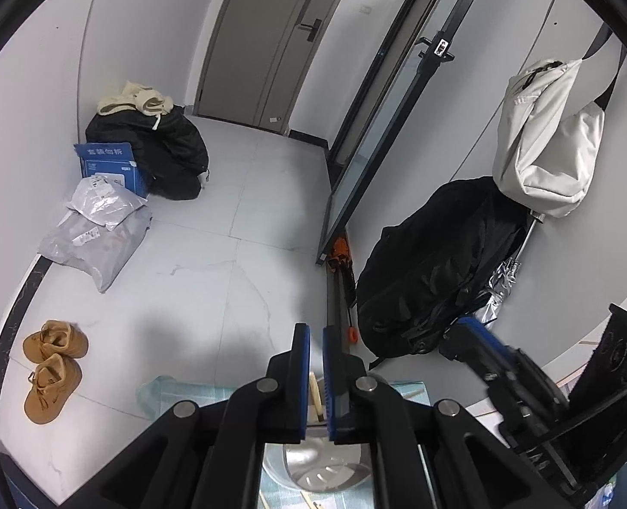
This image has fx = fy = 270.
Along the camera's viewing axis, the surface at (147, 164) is 34 in out.
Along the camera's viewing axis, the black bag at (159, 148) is 34 in out.
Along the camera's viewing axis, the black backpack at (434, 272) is 17 in out.
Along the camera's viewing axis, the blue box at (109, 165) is 31 in out.
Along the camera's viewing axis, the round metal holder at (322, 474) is 8 in out.
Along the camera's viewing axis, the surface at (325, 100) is 78 in out.
